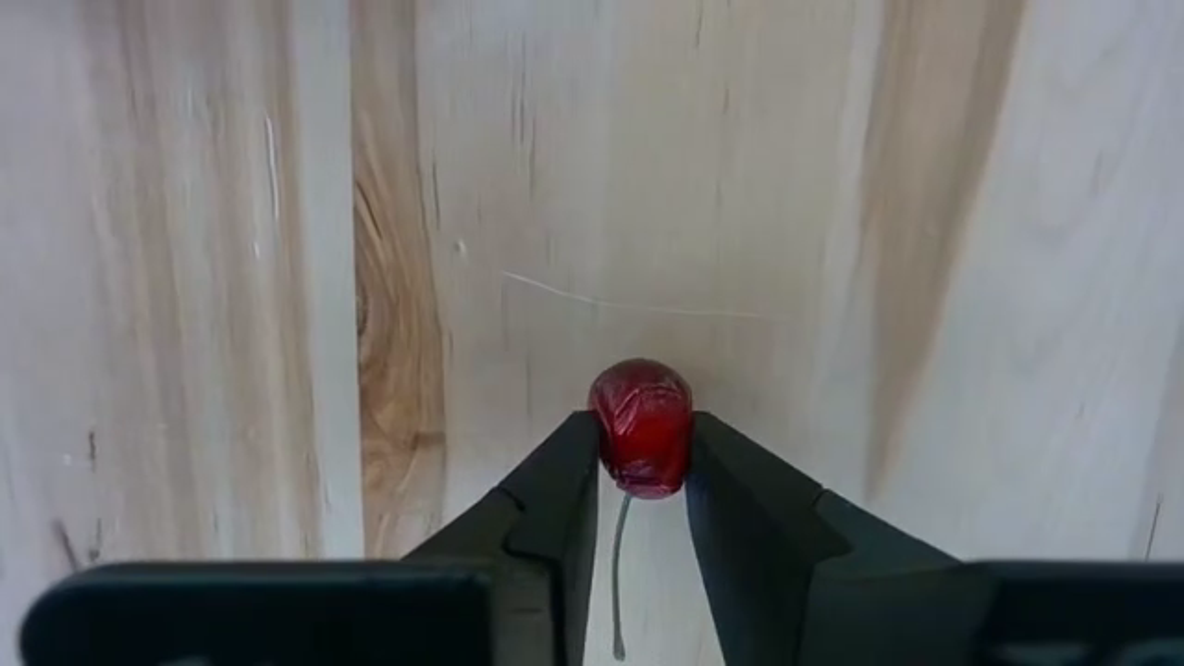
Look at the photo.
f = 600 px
Sanity check: how long is the red cherry at x=639, y=394 really (millimeters)?
22 mm
I'd like to know the width of the red cherry at x=639, y=394. [millimeters]
14 mm
Depth estimate for the red cherry at x=639, y=394, please. [millimeters]
95 mm
